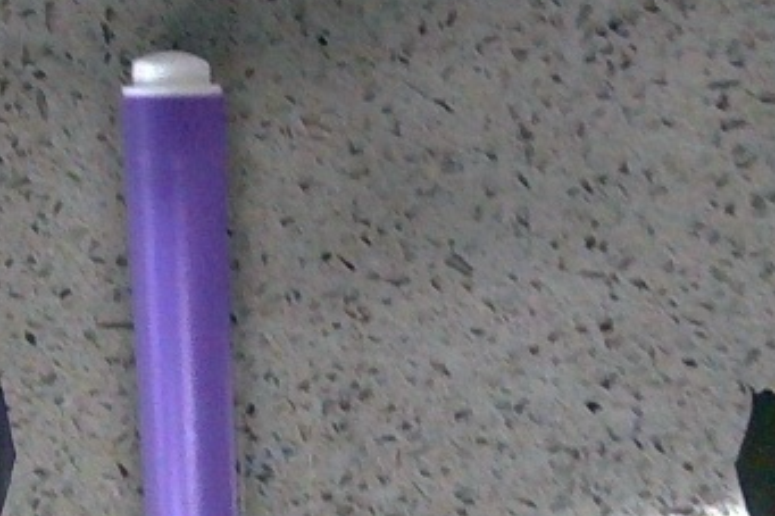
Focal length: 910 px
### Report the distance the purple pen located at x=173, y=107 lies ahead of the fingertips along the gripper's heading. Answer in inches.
about 1.8 inches

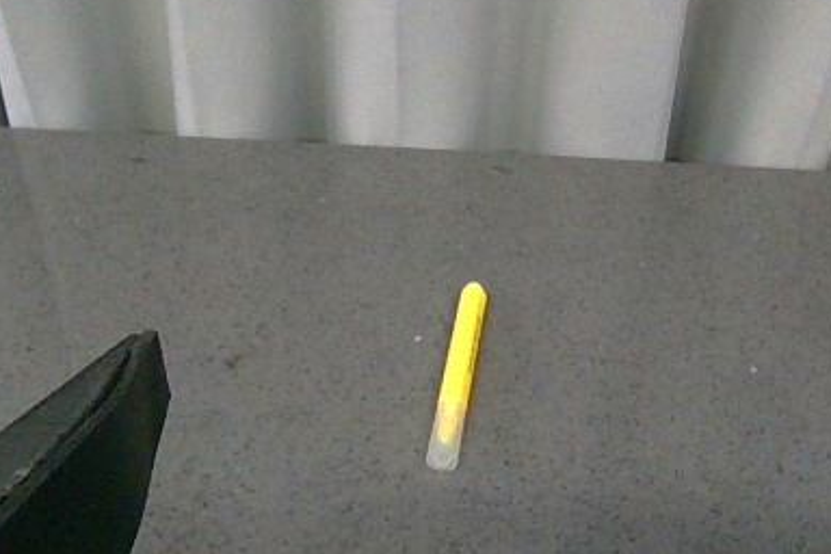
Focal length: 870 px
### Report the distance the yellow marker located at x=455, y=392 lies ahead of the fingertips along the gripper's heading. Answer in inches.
about 10.1 inches

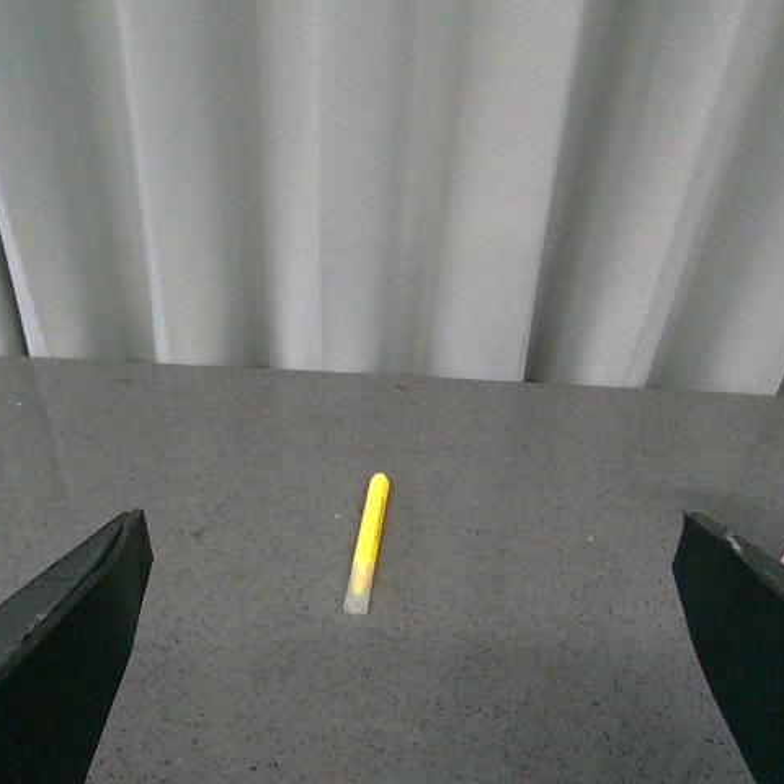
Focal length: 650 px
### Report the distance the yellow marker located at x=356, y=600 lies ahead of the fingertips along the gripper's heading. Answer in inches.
about 8.9 inches

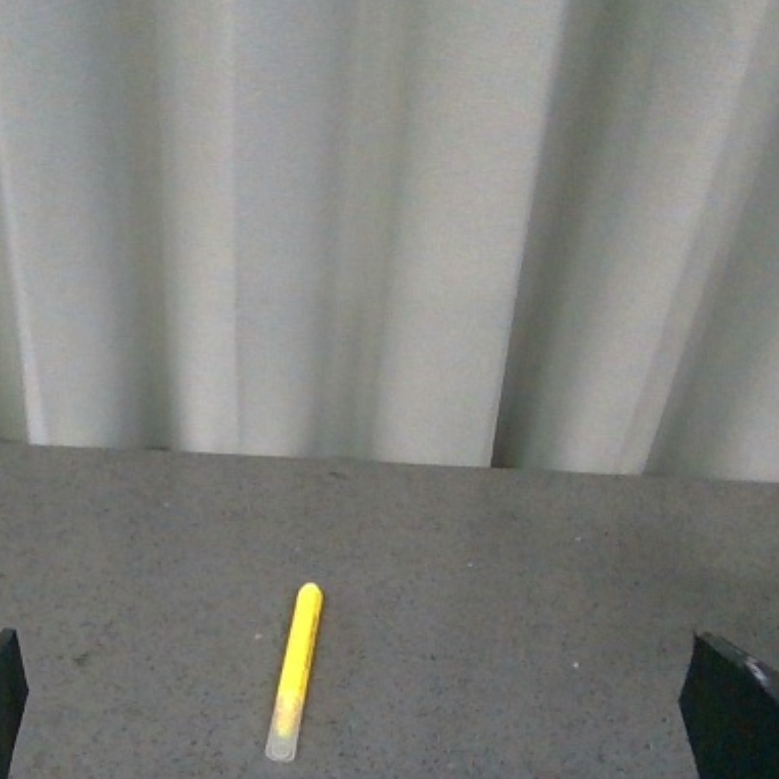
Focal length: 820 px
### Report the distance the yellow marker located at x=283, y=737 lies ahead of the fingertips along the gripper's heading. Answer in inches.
about 8.9 inches

